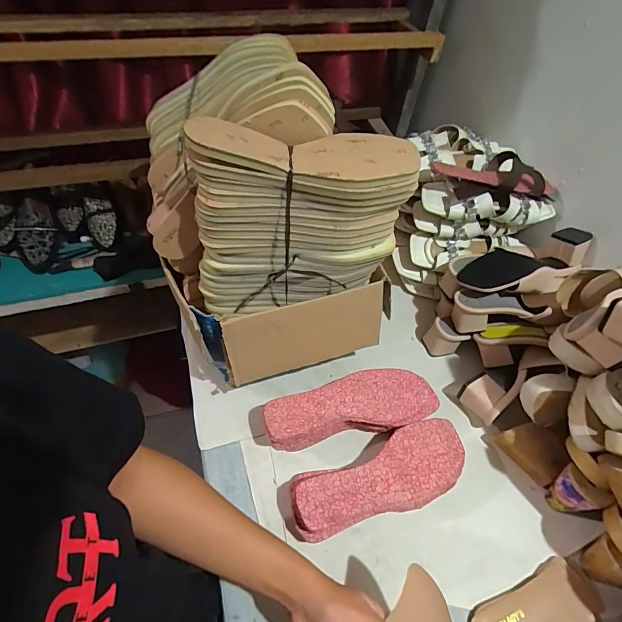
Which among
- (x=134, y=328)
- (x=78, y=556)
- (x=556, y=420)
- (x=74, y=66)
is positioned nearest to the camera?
(x=78, y=556)

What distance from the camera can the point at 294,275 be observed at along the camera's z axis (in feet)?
1.596

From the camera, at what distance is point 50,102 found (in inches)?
35.76

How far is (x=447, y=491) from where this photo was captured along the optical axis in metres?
0.542

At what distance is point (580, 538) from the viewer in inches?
20.42

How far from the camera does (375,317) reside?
0.562 meters

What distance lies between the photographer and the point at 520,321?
63.7cm

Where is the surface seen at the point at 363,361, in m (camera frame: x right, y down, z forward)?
(0.090, 0.088, 0.659)

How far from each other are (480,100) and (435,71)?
15.0 centimetres

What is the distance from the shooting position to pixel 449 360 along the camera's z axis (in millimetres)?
684

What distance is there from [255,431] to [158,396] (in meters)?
0.942

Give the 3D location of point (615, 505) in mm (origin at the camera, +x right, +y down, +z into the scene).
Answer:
(367, 234, 458)

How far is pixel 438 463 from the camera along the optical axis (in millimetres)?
508

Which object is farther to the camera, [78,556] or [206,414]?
[206,414]

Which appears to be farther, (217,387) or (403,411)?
(217,387)

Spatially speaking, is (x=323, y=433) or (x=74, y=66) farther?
(x=74, y=66)

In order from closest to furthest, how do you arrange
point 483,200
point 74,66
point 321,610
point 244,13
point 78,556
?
point 78,556 → point 321,610 → point 483,200 → point 244,13 → point 74,66

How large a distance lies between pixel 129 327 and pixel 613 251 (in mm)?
1250

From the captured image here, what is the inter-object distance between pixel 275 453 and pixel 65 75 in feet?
3.122

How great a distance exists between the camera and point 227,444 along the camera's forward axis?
0.552 metres

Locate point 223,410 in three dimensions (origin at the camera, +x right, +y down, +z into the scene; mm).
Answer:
(-133, 152, 579)

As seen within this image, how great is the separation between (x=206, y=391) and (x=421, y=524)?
364 mm

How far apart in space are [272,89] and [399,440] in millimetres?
456
